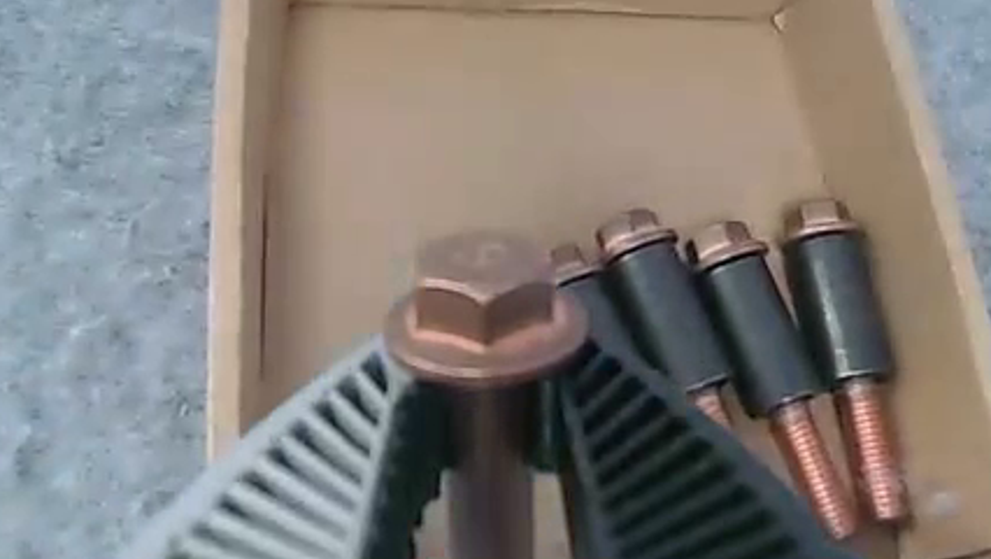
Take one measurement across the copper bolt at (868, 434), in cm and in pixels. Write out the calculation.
True size ≈ 2.9 cm
Edges: (856, 381), (888, 519)
Size in the image = √((888 − 856)² + (519 − 381)²) = 142 px
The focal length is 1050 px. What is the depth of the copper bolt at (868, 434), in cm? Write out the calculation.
Distance from the camera = focal length × true size / size in the image = 1050 × 2.9 / 142 = 21.4 cm
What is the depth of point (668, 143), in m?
0.261
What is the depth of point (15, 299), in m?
0.214
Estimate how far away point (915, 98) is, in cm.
23.5
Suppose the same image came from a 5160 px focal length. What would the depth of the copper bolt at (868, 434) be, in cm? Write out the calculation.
Distance from the camera = focal length × true size / size in the image = 5160 × 2.9 / 142 = 105.4 cm
